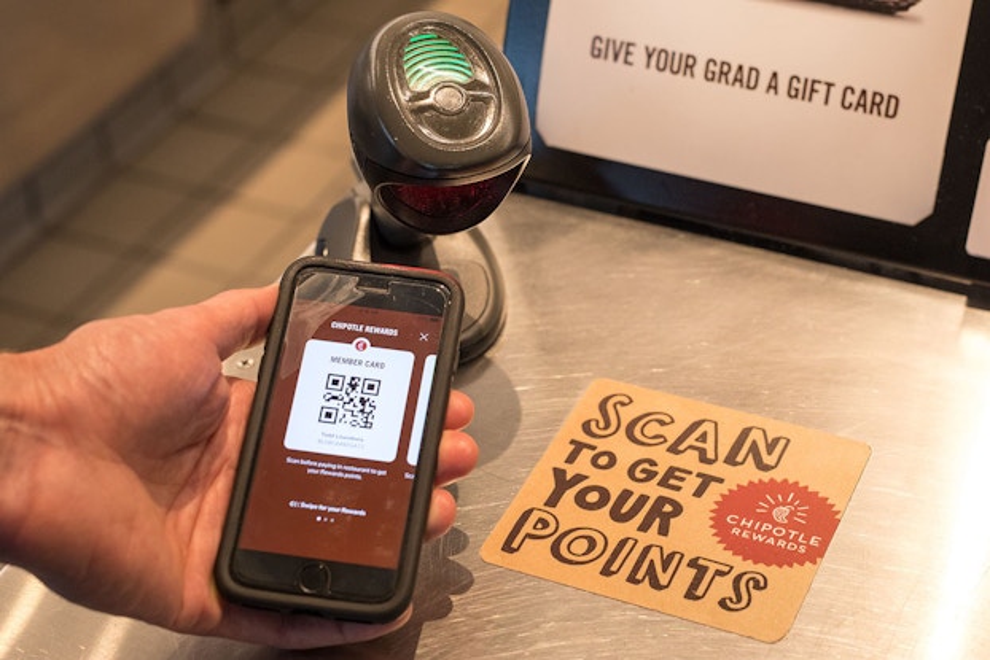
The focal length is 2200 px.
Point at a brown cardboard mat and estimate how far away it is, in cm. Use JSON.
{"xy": [682, 508], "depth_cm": 99.9}
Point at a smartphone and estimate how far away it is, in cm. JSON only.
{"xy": [341, 442], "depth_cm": 94.4}
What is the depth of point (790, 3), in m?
1.10
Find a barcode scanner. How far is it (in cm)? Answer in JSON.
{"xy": [432, 158], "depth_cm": 98.7}
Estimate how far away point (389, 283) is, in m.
0.98
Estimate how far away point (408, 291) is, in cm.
97.5
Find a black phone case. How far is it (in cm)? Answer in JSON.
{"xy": [422, 466], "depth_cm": 93.4}
